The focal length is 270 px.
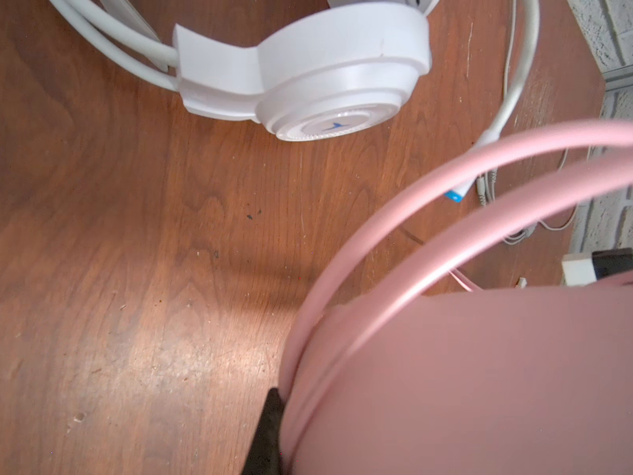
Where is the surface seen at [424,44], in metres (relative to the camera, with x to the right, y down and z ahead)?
(0.048, -0.082, 0.130)

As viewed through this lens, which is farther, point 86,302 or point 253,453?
point 86,302

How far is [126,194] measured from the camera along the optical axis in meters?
0.143

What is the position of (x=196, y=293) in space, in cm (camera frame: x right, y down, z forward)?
(-8.2, 3.6, 17.2)

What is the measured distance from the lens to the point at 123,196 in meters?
0.142

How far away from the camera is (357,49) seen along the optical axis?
0.111 m

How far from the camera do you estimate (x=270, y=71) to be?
0.391ft

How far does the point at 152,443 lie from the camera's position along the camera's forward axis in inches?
6.47

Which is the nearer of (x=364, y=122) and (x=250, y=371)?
(x=364, y=122)

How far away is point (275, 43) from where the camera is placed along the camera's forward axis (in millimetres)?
115

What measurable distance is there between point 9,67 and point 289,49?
0.130 meters

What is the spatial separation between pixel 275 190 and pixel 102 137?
10.8 centimetres

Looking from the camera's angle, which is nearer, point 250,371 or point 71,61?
point 71,61

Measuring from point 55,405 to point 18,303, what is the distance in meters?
0.059

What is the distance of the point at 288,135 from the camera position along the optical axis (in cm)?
15.9

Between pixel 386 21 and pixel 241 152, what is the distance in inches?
4.25

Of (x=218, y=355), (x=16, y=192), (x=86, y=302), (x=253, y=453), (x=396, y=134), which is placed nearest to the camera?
(x=253, y=453)

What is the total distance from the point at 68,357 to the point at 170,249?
77 mm

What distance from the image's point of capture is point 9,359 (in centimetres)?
11.9

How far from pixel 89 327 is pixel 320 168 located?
18.6 centimetres

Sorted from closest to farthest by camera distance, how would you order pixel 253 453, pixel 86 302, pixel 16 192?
pixel 253 453 < pixel 16 192 < pixel 86 302

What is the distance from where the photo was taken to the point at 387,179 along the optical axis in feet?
0.883

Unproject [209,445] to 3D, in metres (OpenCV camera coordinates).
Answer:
(-0.082, 0.147, 0.189)
